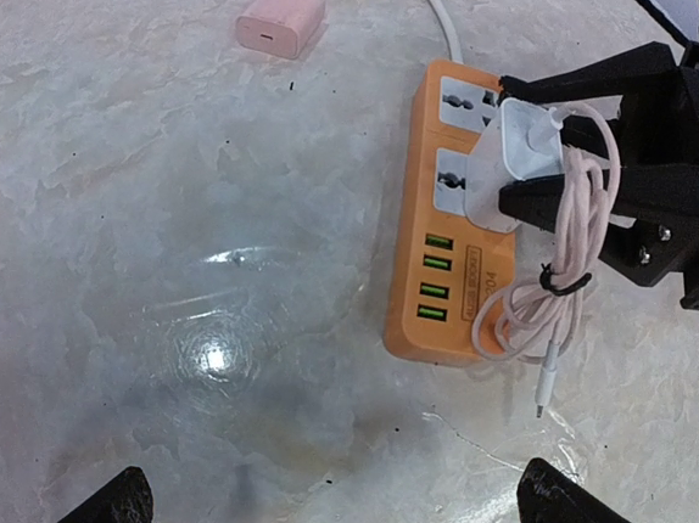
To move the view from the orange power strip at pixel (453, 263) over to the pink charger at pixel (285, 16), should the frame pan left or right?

left

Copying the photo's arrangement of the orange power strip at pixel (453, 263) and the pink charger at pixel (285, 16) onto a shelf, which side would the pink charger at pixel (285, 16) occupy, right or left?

left

